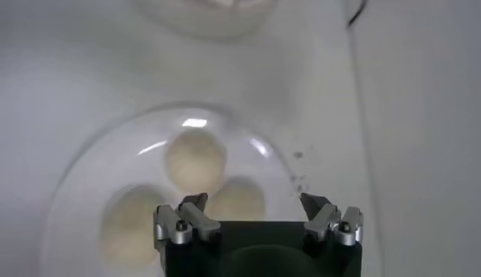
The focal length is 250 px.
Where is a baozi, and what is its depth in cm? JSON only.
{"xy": [195, 159], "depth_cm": 34.1}
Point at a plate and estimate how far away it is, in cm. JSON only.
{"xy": [83, 165], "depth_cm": 30.5}
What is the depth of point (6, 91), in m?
0.305
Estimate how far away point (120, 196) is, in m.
0.309
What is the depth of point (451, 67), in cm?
34.6
